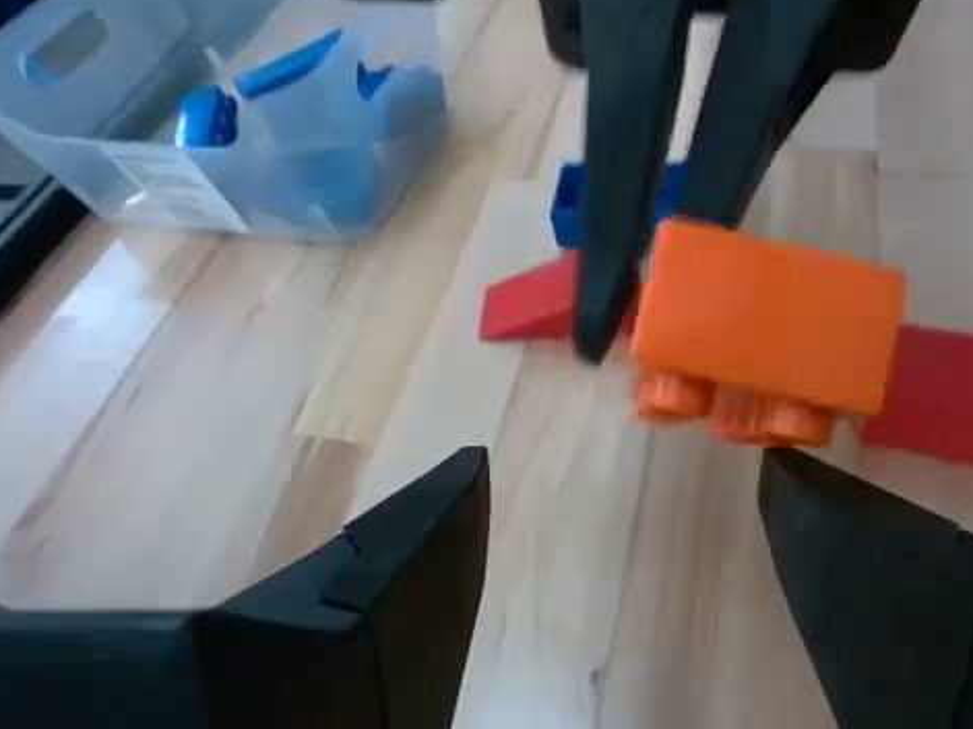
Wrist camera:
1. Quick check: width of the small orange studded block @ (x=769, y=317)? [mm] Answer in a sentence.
To fit around the small orange studded block @ (x=769, y=317), the fingers should spread 32 millimetres.
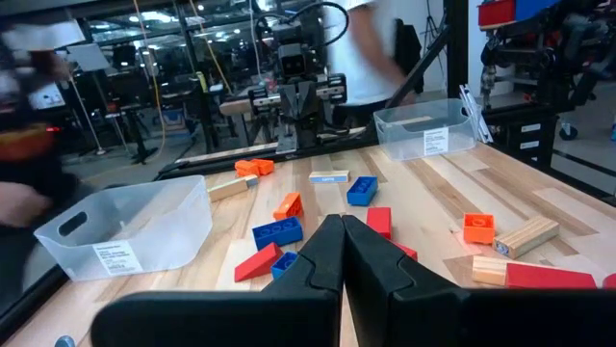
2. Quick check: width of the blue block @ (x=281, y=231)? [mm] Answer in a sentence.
To fit around the blue block @ (x=281, y=231), the fingers should spread 30 millimetres.
